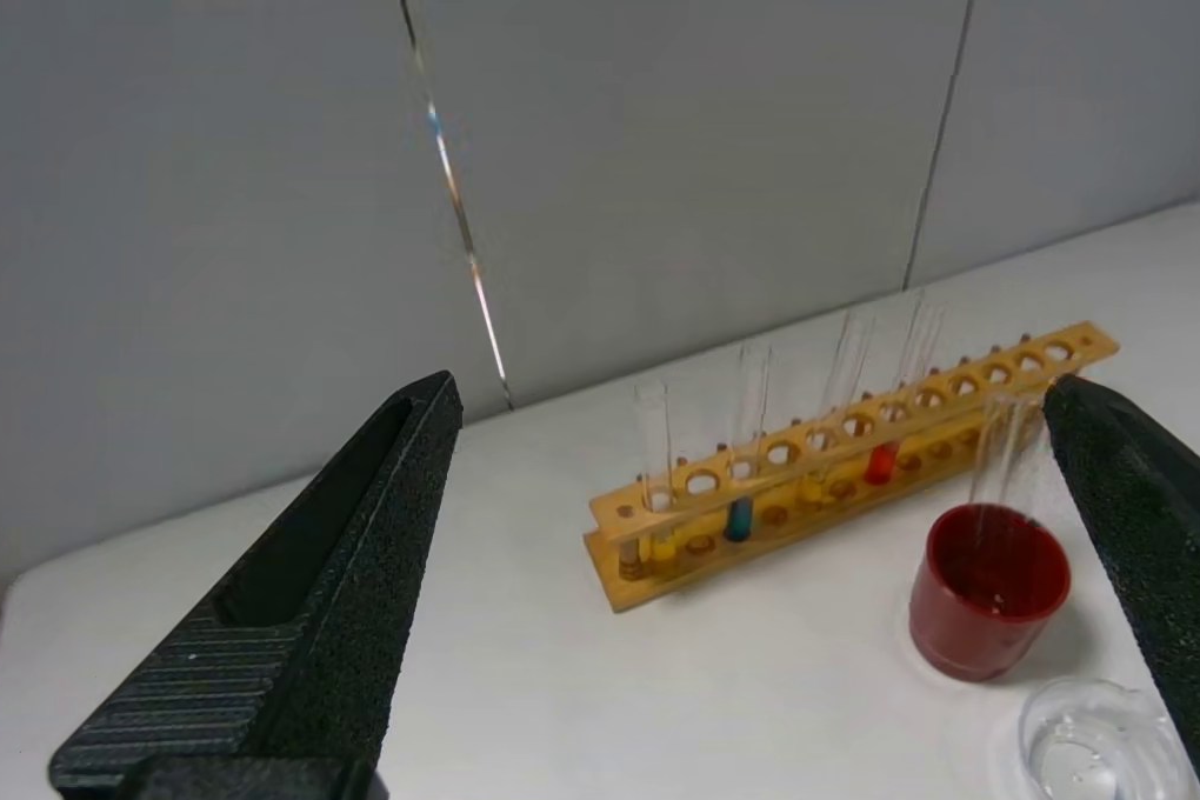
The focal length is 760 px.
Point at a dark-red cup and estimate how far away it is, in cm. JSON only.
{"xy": [994, 572], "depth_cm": 48.6}
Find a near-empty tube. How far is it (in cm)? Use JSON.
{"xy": [884, 451], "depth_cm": 55.2}
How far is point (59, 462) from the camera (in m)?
0.523
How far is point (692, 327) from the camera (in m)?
0.690
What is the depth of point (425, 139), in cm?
48.4
